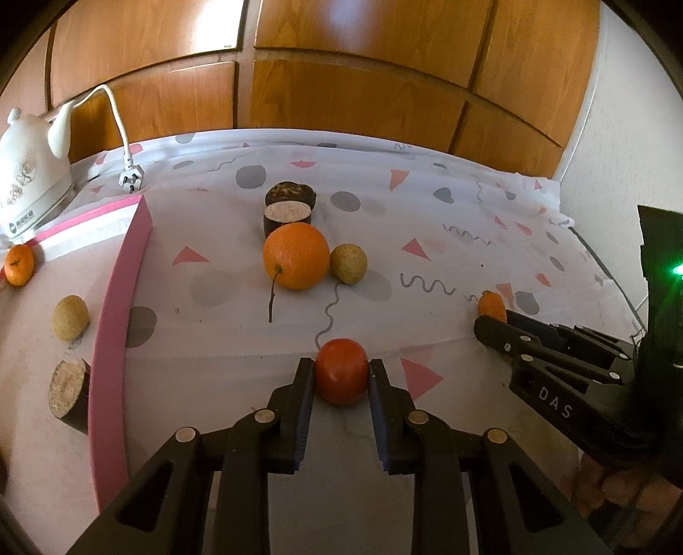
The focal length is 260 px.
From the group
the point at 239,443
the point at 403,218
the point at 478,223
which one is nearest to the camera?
the point at 239,443

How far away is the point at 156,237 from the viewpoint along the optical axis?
170 millimetres

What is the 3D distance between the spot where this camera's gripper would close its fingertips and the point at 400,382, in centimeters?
3.4

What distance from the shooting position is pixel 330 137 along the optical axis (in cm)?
35.0

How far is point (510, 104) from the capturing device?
1.102ft

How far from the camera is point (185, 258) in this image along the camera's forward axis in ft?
0.530

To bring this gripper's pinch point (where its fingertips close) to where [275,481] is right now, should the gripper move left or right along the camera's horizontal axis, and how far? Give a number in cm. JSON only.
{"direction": "left", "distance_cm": 2.6}

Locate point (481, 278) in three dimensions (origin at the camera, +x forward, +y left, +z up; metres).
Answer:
(0.209, -0.127, 0.017)

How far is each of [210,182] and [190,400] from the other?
8.31 inches

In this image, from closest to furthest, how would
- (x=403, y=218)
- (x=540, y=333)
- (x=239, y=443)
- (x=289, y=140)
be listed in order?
(x=239, y=443) → (x=540, y=333) → (x=403, y=218) → (x=289, y=140)

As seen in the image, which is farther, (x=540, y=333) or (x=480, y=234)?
(x=480, y=234)

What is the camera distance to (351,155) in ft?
1.086

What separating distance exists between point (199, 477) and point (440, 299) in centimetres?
17.8

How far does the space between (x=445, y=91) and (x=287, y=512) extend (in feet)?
1.813

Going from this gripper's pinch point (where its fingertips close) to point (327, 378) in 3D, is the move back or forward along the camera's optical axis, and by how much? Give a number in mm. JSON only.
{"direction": "back", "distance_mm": 20}

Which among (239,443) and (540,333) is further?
(540,333)

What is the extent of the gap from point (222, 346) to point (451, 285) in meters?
0.169

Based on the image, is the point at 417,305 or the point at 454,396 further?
the point at 417,305

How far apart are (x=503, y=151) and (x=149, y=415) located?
67.6 centimetres

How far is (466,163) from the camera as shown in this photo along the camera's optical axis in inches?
16.41

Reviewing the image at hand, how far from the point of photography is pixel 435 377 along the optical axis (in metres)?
0.136

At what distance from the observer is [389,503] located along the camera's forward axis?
0.086 meters

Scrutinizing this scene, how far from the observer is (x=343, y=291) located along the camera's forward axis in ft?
0.556

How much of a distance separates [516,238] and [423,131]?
0.255m

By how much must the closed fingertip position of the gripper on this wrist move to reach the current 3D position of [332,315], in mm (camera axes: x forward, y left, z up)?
(23, 4, 24)

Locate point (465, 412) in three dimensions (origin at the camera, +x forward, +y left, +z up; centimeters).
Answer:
(12.2, -7.0, -6.4)

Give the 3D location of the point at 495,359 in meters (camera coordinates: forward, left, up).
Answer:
(0.151, -0.106, -0.042)
